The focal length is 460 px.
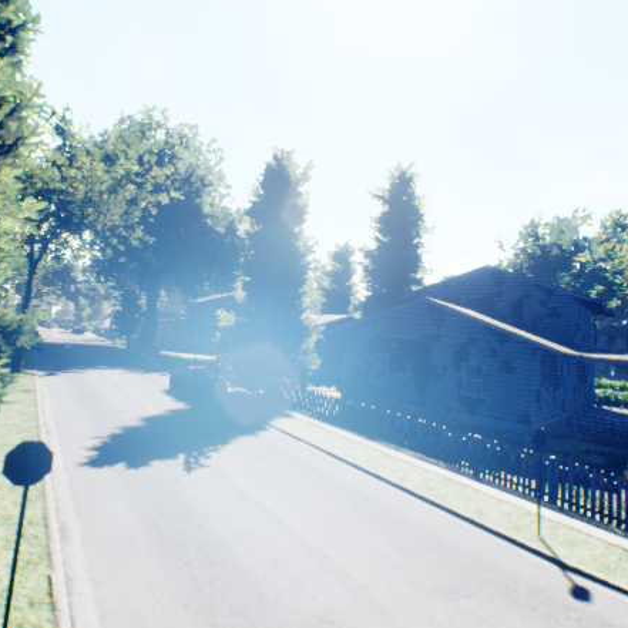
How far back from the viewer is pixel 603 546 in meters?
10.7

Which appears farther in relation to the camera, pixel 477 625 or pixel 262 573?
pixel 262 573

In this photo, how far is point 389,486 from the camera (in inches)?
534

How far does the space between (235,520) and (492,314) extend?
26.9 metres

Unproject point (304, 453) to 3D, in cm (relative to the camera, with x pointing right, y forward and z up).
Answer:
(-40, 1615, -479)

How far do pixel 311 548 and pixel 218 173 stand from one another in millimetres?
53387

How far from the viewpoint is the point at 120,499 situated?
405 inches

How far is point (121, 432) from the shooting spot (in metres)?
16.2

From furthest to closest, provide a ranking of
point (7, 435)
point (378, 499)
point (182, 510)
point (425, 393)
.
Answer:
point (425, 393), point (7, 435), point (378, 499), point (182, 510)

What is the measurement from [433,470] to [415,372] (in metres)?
9.62

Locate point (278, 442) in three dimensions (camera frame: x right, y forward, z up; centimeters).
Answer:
(-139, 1740, -476)

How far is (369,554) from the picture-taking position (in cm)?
907

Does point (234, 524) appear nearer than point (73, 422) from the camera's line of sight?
Yes

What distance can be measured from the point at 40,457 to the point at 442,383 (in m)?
20.8

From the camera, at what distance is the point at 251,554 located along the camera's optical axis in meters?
8.49

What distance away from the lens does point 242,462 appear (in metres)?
14.2

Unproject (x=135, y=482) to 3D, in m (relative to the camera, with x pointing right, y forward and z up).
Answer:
(-4.48, 11.46, -4.17)

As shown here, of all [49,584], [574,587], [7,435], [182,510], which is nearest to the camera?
[49,584]

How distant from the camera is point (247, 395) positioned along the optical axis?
28.3 metres

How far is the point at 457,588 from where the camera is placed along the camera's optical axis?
324 inches

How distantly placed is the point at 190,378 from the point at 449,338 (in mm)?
14221

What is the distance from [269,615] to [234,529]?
2.86 metres
